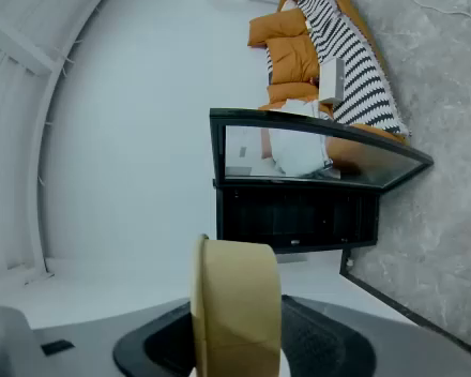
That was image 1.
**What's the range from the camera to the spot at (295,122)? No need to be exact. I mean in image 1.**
About 444 mm

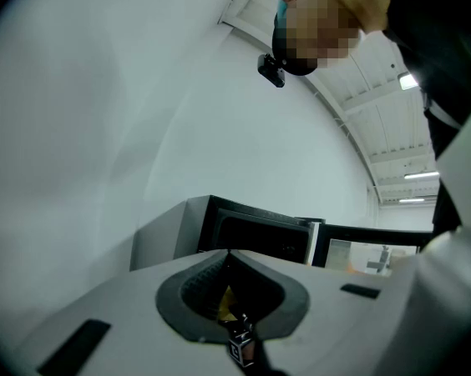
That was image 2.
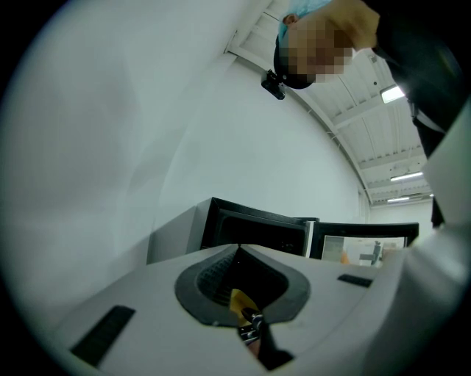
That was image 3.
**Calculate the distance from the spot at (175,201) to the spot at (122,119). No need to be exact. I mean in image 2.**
About 390 mm

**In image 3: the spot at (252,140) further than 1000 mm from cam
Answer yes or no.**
No

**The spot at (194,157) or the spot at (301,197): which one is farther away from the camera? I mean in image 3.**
The spot at (301,197)

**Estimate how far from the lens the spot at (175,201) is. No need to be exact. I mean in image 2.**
About 488 mm

